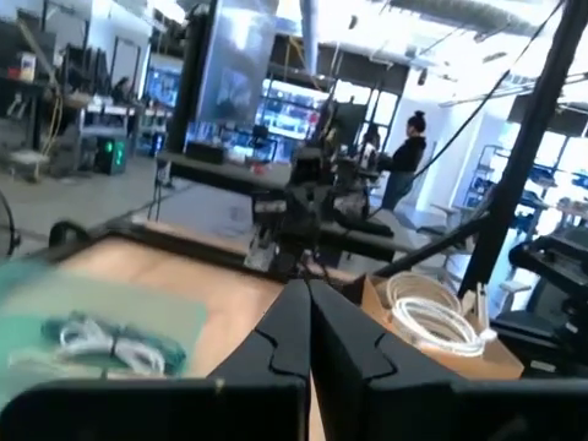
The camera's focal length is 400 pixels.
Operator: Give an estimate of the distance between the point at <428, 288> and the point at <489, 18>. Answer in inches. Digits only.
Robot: 187.1
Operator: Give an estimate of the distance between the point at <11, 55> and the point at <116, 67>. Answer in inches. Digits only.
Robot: 48.4
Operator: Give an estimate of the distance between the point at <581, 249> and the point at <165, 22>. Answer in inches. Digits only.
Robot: 206.4
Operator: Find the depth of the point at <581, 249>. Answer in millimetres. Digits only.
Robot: 886
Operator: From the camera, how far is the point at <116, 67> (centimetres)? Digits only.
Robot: 489.0
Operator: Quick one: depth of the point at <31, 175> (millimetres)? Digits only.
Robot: 4162
